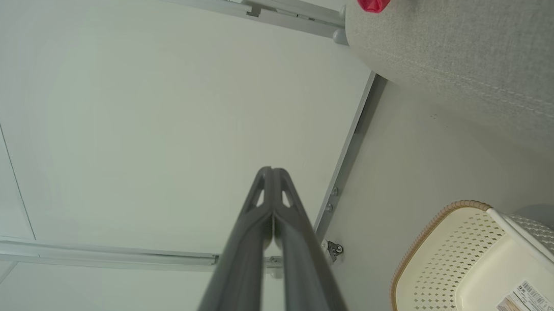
Find the real distance, not the image one, between the spot at pixel (273, 32) and the spot at pixel (92, 282). Give it in centimeters. Round it. Return JSON.
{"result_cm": 108}
How far is the spot at pixel (31, 109) from me, looking through this camera (centimeters)? Round it. Return JSON.
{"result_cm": 72}
Depth to the spot at pixel (164, 57), please. Give it in centimeters. Round it. Return JSON.
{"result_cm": 72}
